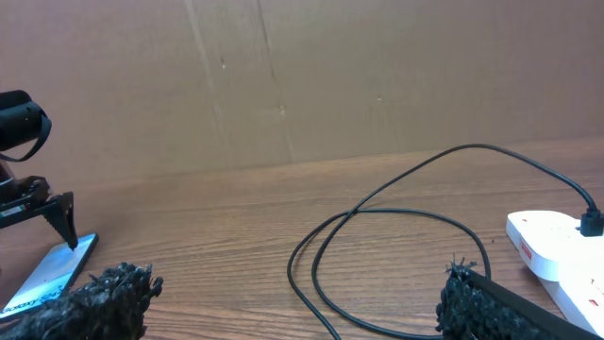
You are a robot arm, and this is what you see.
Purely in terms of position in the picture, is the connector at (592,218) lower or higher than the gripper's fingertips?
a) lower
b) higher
b)
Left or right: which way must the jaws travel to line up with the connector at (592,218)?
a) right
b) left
a)
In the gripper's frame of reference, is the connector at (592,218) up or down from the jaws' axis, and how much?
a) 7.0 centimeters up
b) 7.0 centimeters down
b)
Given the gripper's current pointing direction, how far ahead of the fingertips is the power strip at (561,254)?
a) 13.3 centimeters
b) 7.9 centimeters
a)
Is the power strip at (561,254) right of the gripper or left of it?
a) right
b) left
a)
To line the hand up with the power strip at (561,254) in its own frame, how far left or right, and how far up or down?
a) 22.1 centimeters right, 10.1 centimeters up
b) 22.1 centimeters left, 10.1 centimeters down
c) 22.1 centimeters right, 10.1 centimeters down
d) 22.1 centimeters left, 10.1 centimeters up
c)
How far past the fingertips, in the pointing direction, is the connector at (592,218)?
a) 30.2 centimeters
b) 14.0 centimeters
b)
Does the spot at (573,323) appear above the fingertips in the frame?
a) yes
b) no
b)
